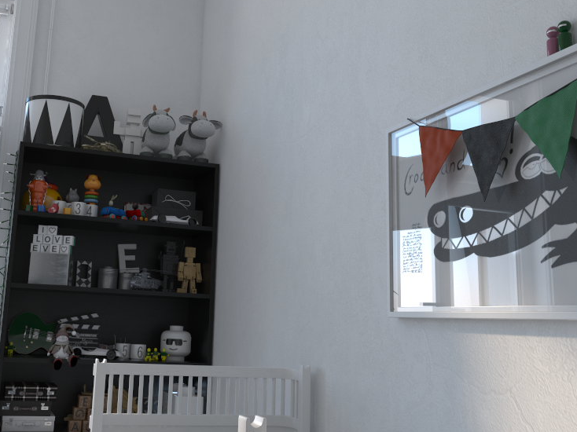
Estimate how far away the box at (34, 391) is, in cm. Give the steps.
Opposite edges: (5, 390), (55, 392)
Actual size ≈ 22.0 cm
Apparent size = √((55 − 5)² + (392 − 390)²) = 50 px
Focal length ≈ 700 px
Distance = focal length × actual size ÷ apparent size = 700 × 22.0 ÷ 50 = 308.0 cm
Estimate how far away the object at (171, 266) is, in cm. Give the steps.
Opposite edges: (171, 240), (169, 291)
Actual size ≈ 24.3 cm
Apparent size = √((171 − 169)² + (291 − 240)²) = 51 px
Distance = focal length × actual size ÷ apparent size = 700 × 24.3 ÷ 51 = 333.5 cm
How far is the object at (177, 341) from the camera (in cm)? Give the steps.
Opposite edges: (175, 325), (175, 362)
Actual size ≈ 17.1 cm
Apparent size = 362 − 325 = 37 px
Distance = focal length × actual size ÷ apparent size = 700 × 17.1 ÷ 37 = 323.5 cm
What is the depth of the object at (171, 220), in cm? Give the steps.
Opposite edges: (149, 218), (199, 222)
Actual size ≈ 23.1 cm
Apparent size = √((199 − 149)² + (222 − 218)²) = 50 px
Distance = focal length × actual size ÷ apparent size = 700 × 23.1 ÷ 50 = 323.4 cm
